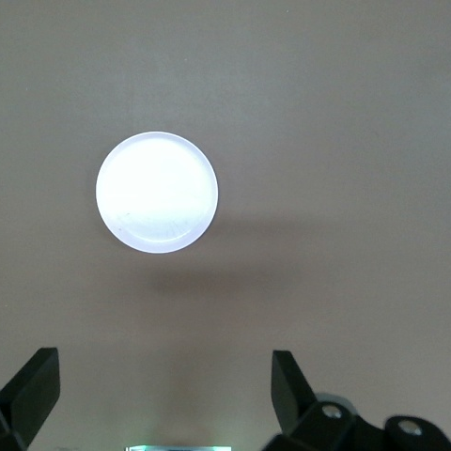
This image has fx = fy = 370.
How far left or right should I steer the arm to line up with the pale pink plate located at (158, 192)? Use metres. That's 0.039 m left.
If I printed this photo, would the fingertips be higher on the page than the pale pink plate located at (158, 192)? No.
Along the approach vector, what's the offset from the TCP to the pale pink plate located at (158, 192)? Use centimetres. Looks like 40.8 cm.
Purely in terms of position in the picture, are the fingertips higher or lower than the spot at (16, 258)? The fingertips are lower in the picture.
